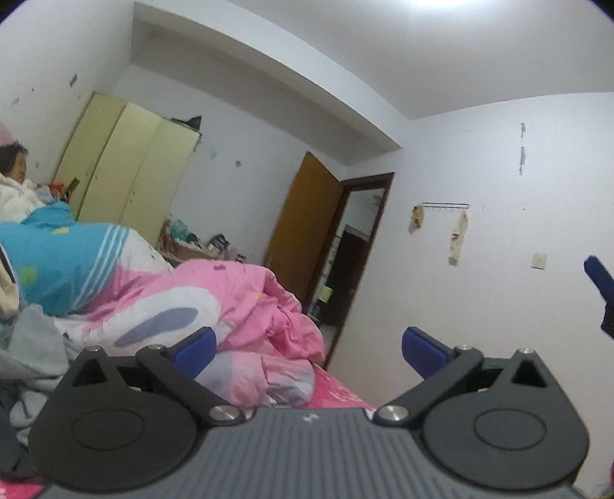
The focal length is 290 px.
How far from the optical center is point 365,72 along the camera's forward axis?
6.716 feet

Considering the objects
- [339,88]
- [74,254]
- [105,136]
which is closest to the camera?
[74,254]

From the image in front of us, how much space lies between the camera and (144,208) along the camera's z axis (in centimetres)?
194.2

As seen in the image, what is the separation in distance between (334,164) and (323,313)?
1.736 metres

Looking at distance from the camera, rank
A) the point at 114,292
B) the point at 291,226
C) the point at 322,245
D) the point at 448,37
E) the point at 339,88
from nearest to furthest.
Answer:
the point at 114,292 < the point at 448,37 < the point at 339,88 < the point at 291,226 < the point at 322,245

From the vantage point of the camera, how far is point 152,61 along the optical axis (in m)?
1.955

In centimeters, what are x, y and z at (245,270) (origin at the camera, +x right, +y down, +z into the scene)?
(-23.3, 2.7, 103.0)

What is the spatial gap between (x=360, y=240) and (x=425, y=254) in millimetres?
1180

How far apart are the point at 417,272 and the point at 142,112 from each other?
7.967 ft

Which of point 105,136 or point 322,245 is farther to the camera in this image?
point 322,245

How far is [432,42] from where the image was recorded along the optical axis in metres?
1.398

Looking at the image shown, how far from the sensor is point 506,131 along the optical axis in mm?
1518

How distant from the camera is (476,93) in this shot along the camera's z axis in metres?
1.661

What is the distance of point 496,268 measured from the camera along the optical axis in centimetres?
143.4

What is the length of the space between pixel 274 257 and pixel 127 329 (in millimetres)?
2092

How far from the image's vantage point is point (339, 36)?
65.98 inches

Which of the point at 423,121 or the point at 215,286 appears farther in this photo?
the point at 423,121

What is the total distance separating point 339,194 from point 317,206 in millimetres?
395

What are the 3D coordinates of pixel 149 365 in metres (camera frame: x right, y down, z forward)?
(-0.049, 0.032, 0.074)

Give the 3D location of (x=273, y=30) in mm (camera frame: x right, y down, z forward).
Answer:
(-283, -1823, 1692)

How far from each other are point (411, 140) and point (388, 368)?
1.989 metres

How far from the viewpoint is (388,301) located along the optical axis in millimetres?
2107

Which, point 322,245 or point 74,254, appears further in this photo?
point 322,245
